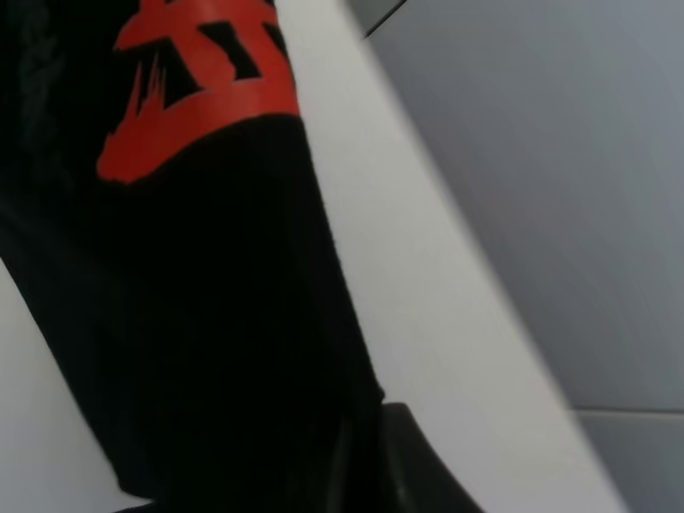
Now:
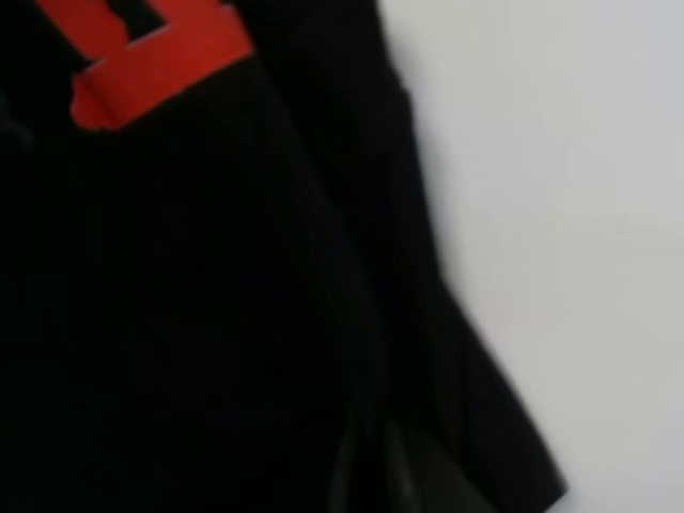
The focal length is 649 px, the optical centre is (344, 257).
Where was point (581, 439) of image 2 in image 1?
out of view
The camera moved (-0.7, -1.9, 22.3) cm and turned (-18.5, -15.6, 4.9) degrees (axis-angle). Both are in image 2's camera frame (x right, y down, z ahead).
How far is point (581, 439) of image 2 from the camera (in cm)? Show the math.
Match in image 1: out of view, so can't triangulate
Depth ≈ 16.9 cm
